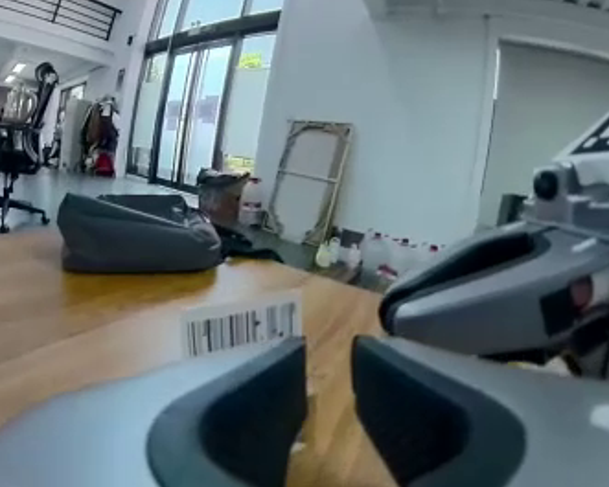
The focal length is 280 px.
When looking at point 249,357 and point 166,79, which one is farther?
point 166,79

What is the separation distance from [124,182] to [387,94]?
13.077 feet

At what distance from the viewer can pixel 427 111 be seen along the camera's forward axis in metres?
2.156

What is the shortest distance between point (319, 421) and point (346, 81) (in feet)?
9.185

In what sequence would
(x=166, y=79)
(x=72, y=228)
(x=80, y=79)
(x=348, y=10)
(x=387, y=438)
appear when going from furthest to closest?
(x=80, y=79) > (x=166, y=79) > (x=348, y=10) > (x=72, y=228) > (x=387, y=438)

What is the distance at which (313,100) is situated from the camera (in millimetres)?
2576

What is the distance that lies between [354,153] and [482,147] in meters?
1.174

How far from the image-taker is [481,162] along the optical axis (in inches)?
81.28

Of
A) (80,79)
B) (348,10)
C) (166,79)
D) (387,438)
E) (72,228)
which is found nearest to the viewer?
(387,438)

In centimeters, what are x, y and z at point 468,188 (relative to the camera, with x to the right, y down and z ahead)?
(142.4, -45.1, 215.1)

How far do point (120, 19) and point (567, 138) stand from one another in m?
7.261

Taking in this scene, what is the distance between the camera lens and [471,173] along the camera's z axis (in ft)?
6.937

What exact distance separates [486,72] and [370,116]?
115.0 cm

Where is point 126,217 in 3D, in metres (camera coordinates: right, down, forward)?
(-0.323, -0.039, 0.458)

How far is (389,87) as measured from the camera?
2251 millimetres

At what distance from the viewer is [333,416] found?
0.264m

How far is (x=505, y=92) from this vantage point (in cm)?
193.3

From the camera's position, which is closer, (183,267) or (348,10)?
(183,267)

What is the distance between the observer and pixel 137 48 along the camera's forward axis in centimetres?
378.2

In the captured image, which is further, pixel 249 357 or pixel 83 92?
pixel 83 92

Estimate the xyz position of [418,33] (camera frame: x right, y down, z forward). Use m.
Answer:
(1.063, -1.943, 2.023)

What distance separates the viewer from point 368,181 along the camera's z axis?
2.495m

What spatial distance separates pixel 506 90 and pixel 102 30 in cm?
675.5
